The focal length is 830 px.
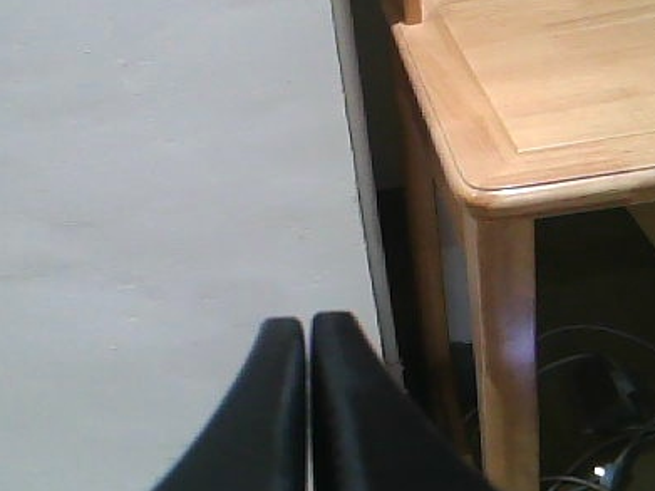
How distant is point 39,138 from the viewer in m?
0.80

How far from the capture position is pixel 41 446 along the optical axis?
3.442 ft

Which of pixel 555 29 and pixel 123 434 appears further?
pixel 123 434

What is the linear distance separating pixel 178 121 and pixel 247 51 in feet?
0.33

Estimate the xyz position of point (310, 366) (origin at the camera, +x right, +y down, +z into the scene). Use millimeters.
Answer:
(-2, 15, 103)

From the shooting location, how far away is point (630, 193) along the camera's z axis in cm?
51.8

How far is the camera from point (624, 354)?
56.43 inches

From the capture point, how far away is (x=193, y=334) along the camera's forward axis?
3.144ft

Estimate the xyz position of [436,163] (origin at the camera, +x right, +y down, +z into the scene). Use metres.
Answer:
(0.080, -0.060, 0.608)

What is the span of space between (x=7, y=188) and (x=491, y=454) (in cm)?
52.7

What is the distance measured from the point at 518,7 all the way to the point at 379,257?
1.023 feet

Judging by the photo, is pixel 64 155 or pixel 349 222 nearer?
pixel 64 155

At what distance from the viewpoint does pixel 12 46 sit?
74.7cm

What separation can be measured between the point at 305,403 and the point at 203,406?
0.96 meters

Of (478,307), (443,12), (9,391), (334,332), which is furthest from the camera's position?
(9,391)

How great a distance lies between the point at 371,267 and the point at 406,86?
265 millimetres

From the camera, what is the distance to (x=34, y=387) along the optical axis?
0.99 m

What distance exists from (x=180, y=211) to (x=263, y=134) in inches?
4.98

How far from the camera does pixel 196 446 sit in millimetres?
85

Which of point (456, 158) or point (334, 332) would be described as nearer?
point (334, 332)

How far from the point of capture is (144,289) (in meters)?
0.92

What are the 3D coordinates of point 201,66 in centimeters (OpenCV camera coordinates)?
(-11.9, -16.9, 76.9)

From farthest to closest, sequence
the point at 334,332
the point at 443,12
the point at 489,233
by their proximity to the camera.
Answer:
1. the point at 443,12
2. the point at 489,233
3. the point at 334,332
